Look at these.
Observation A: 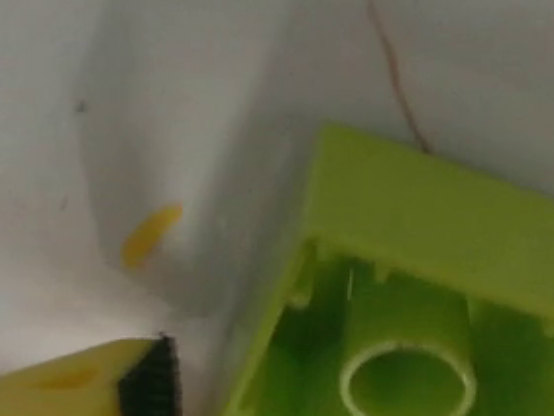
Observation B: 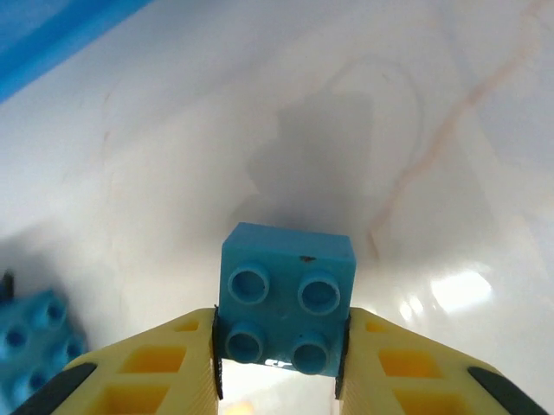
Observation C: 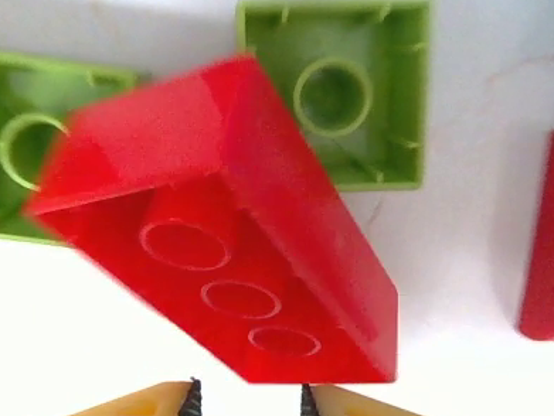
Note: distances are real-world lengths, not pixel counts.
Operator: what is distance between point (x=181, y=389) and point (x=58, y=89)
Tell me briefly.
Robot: It comes to 63 millimetres.
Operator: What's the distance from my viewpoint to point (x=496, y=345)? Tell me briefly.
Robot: Roughly 133 millimetres.
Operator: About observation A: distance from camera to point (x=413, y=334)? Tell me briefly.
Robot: About 75 millimetres from the camera.
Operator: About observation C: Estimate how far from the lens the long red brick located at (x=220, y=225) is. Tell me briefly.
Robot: 62 millimetres, roughly.
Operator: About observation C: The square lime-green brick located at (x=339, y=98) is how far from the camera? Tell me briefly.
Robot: That's 111 millimetres.
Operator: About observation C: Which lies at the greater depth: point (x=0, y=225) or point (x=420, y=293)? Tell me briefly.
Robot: Point (x=420, y=293), by depth.
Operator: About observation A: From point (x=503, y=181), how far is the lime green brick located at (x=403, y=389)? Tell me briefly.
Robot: roughly 25 millimetres
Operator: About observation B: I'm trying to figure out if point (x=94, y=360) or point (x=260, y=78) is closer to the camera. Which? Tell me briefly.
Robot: Point (x=94, y=360) is nearer the lens.
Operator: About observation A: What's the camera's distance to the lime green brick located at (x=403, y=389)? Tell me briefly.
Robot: It's roughly 82 millimetres from the lens.
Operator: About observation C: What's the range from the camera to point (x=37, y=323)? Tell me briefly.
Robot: I'd say 122 millimetres.
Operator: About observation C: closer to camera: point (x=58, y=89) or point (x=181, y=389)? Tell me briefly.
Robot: Point (x=181, y=389), it seems.
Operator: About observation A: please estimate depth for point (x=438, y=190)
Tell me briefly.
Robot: Point (x=438, y=190) sits about 79 millimetres away.
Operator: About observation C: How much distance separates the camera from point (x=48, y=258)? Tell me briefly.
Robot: About 118 millimetres.
